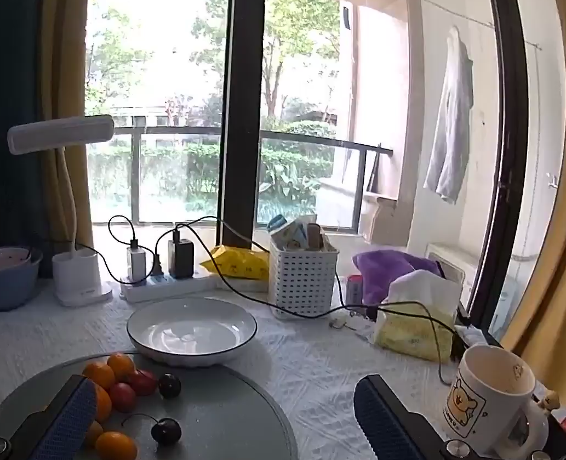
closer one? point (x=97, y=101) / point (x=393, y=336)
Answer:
point (x=393, y=336)
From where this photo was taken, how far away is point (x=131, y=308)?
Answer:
0.51 metres
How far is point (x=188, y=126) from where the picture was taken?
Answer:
1.91 metres
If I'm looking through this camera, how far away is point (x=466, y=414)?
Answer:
0.27 metres
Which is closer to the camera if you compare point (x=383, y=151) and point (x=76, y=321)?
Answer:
point (x=76, y=321)
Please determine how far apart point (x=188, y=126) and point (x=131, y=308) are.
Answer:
1.63 metres
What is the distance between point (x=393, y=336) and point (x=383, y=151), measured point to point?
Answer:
2.09 metres
